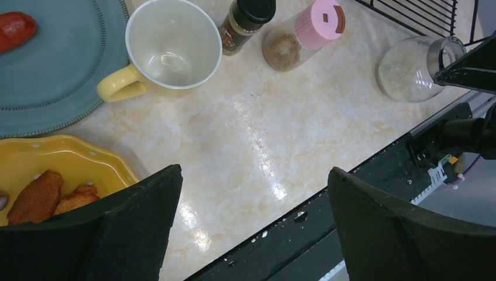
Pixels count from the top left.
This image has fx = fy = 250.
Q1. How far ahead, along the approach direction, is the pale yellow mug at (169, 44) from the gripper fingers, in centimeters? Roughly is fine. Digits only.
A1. 19

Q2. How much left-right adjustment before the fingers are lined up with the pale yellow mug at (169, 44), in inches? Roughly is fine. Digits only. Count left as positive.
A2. +4

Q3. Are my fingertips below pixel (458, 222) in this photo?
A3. no

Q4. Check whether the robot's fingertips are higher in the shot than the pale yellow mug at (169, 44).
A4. no

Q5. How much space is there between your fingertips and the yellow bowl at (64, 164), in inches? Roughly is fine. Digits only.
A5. 9

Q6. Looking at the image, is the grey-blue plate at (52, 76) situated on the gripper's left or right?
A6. left

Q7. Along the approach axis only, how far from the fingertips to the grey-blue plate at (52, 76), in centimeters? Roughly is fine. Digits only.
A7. 14

